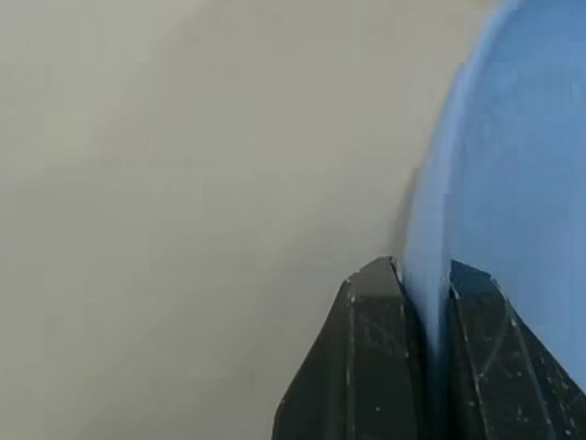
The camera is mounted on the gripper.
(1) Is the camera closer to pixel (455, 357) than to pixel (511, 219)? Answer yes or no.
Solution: yes
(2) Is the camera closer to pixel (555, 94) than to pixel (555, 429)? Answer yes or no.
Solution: no
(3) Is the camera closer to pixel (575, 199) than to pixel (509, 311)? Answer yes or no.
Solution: no
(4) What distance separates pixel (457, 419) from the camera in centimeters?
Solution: about 6.7 centimeters
